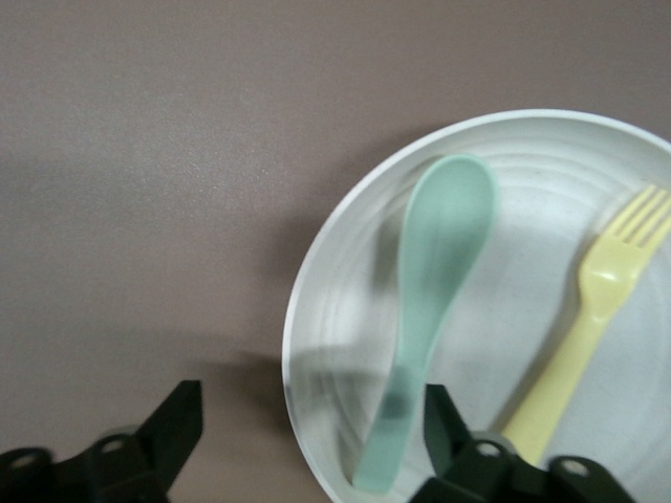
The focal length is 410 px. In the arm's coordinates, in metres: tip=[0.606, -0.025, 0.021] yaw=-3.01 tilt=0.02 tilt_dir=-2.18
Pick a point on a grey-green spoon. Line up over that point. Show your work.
Grey-green spoon: pixel (453, 203)
Spot straight below the gripper: (315, 391)
Error right in the image ~ 0.060 m
Error up in the image ~ 0.082 m
Image right, in the arm's axes = (cos(yaw), sin(yaw)) = (cos(-3.01), sin(-3.01)) = (-0.991, -0.131)
Image up, in the arm's axes = (-sin(yaw), cos(yaw)) = (0.131, -0.991)
Move = error right * image right + error up * image up = 0.060 * (-0.991, -0.131) + 0.082 * (0.131, -0.991) = (-0.049, -0.089) m
New position = tip + move = (0.606, -0.025) + (-0.049, -0.089) = (0.557, -0.114) m
Length of the move = sqrt((-0.049)**2 + (-0.089)**2) = 0.102 m
Lined up already (within 0.02 m)? 0.102 >= 0.02, so no
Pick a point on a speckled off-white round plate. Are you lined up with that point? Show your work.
Speckled off-white round plate: pixel (567, 168)
Spot straight below the gripper: (315, 391)
Error right in the image ~ 0.113 m
Error up in the image ~ 0.097 m
Image right, in the arm's axes = (cos(yaw), sin(yaw)) = (cos(-3.01), sin(-3.01)) = (-0.991, -0.131)
Image up, in the arm's axes = (-sin(yaw), cos(yaw)) = (0.131, -0.991)
Move = error right * image right + error up * image up = 0.113 * (-0.991, -0.131) + 0.097 * (0.131, -0.991) = (-0.099, -0.111) m
New position = tip + move = (0.606, -0.025) + (-0.099, -0.111) = (0.507, -0.136) m
Length of the move = sqrt((-0.099)**2 + (-0.111)**2) = 0.149 m
Lined up (within 0.02 m)? 0.149 >= 0.02, so no
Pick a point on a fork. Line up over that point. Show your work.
Fork: pixel (615, 259)
Spot straight below the gripper: (315, 391)
Error right in the image ~ 0.134 m
Error up in the image ~ 0.057 m
Image right, in the arm's axes = (cos(yaw), sin(yaw)) = (cos(-3.01), sin(-3.01)) = (-0.991, -0.131)
Image up, in the arm's axes = (-sin(yaw), cos(yaw)) = (0.131, -0.991)
Move = error right * image right + error up * image up = 0.134 * (-0.991, -0.131) + 0.057 * (0.131, -0.991) = (-0.125, -0.074) m
New position = tip + move = (0.606, -0.025) + (-0.125, -0.074) = (0.481, -0.099) m
Length of the move = sqrt((-0.125)**2 + (-0.074)**2) = 0.145 m
Lined up already (within 0.02 m)? 0.145 >= 0.02, so no
